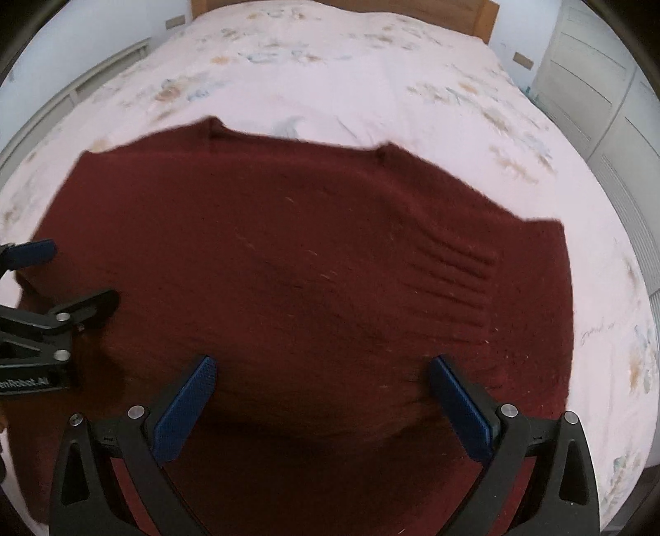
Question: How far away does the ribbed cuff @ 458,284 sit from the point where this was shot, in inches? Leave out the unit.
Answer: 5.2

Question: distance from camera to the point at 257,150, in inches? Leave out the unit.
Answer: 7.2

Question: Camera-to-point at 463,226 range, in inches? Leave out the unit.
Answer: 5.9

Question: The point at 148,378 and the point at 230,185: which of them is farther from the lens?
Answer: point at 230,185

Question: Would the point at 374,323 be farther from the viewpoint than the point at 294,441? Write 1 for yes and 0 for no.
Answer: 1

